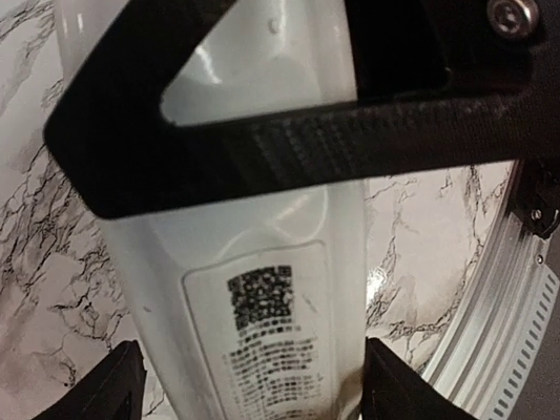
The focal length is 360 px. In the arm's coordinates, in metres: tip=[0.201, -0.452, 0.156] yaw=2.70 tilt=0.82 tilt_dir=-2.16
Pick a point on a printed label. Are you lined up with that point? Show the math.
Printed label: at (258, 306)
Where the gripper would land if lowered straight down: (249, 360)
Offset right in the picture ≈ -0.005 m (as if seen from straight overhead; perspective puts the point's pixel right of the landing spot)
Offset up in the picture ≈ 0.015 m
Picture right, in the arm's axes = (cos(yaw), sin(yaw)) = (cos(2.70), sin(2.70)) = (-0.904, 0.427)
Picture up, in the arm's axes = (-sin(yaw), cos(yaw)) = (-0.427, -0.904)
Move = offset right × picture right + offset up × picture up = -0.005 × (-0.904, 0.427) + 0.015 × (-0.427, -0.904) = (-0.002, -0.016) m
Goal = tip + move = (0.201, -0.452) + (-0.002, -0.016) = (0.199, -0.468) m
Length of the move = √((-0.002)² + (-0.016)²) = 0.016 m
Lined up (within 0.02 m)? 0.016 < 0.02, so yes
